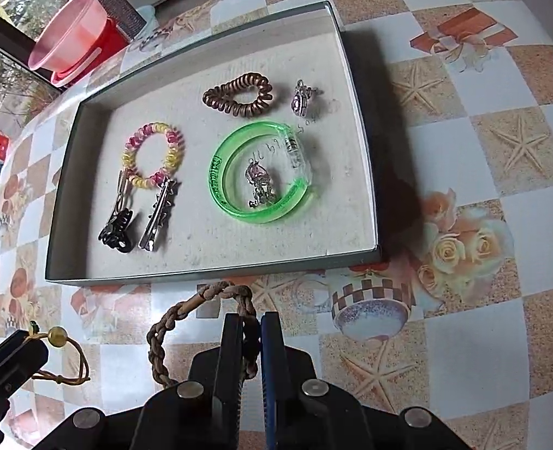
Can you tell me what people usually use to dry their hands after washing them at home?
A towel
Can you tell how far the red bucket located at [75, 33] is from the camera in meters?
0.844 m
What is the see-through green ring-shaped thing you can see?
A green bangle
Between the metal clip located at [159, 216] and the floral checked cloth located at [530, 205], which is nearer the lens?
the floral checked cloth
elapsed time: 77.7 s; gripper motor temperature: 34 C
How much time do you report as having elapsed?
77.7 s
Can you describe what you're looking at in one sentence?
A shallow open box holding bracelets and small hair or jewellery pieces sits on a checked, patterned table covering, with a brown braided loop by my black gripper.
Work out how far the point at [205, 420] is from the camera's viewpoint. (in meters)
0.066 m
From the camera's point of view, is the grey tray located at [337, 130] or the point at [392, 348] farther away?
the grey tray located at [337, 130]
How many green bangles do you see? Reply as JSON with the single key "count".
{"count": 1}
